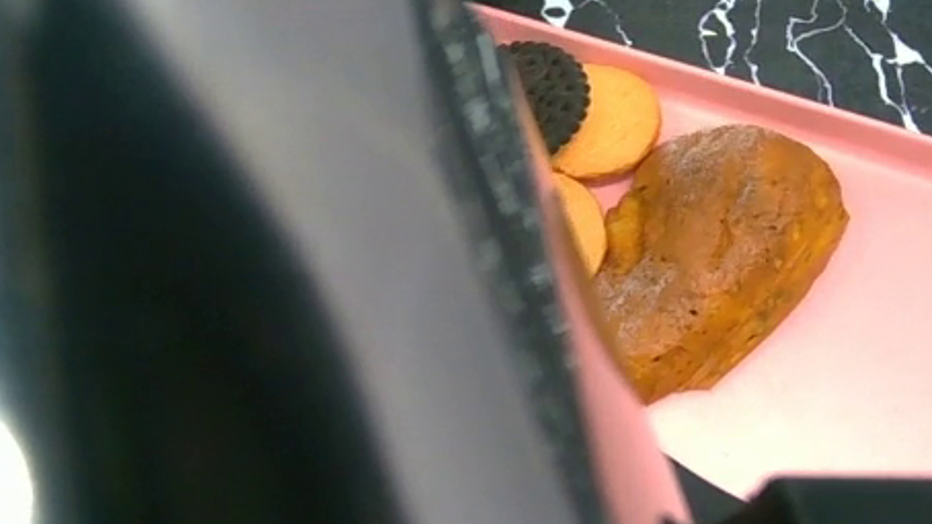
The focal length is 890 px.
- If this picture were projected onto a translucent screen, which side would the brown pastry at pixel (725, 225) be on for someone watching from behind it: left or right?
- Left.
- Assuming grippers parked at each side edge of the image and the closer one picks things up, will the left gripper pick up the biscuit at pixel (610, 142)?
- No.
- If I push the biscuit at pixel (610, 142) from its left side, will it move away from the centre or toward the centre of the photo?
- Away from the centre.
